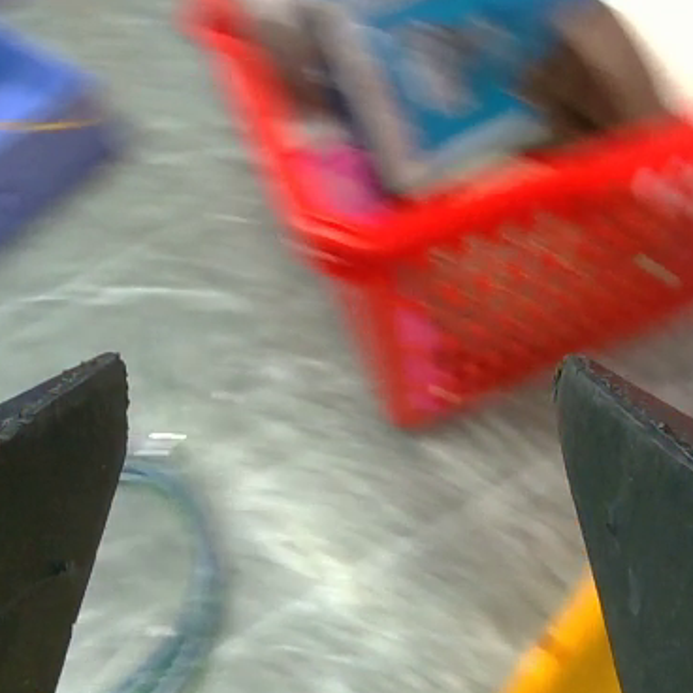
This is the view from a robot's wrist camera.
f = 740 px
Q: Straight-line distance, gripper fingertips to the red lattice basket seen at <554, 257>?
A: 0.194m
B: 0.106m
A: A
Q: Distance, please: fingertips to the yellow bin seen at <584, 684>.
A: 0.146m
B: 0.306m
A: B
